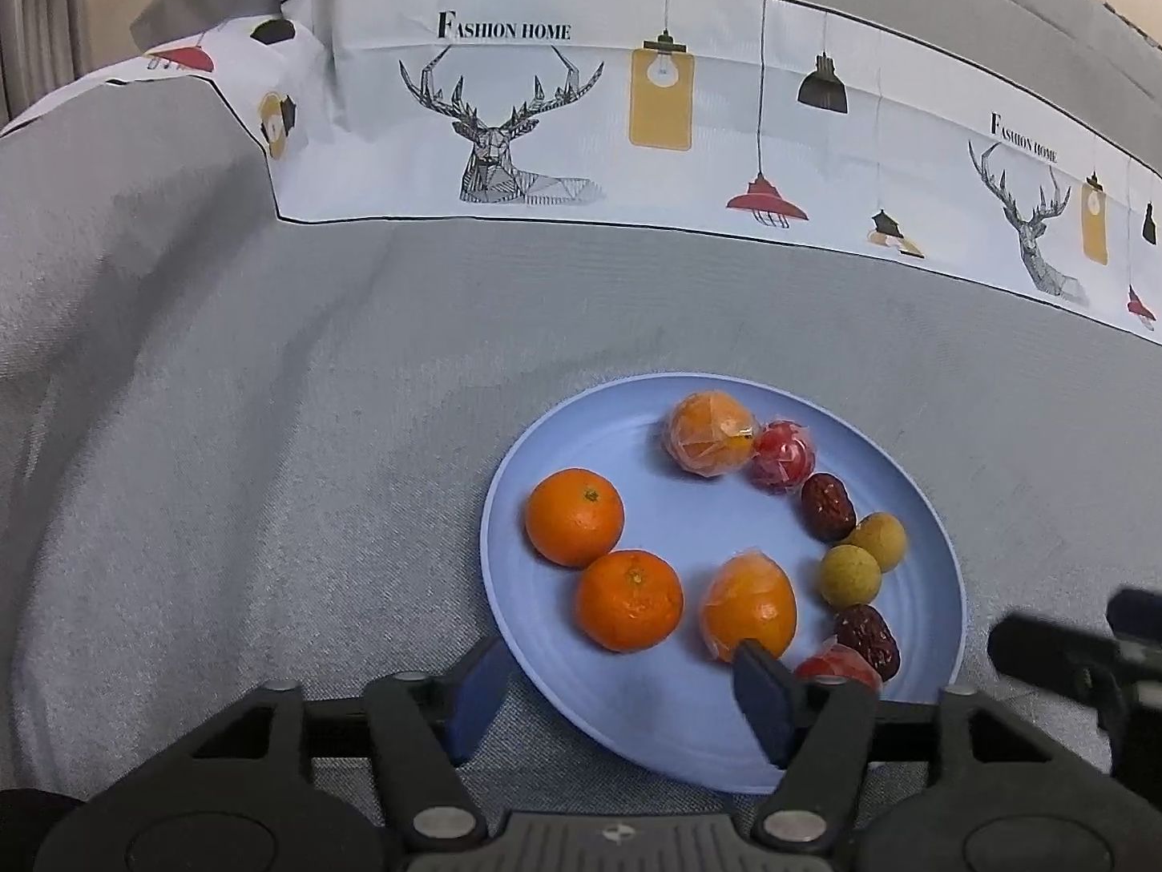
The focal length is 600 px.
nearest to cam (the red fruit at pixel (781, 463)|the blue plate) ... the blue plate
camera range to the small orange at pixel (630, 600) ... 20.3 centimetres
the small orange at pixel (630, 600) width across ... 3.8 centimetres
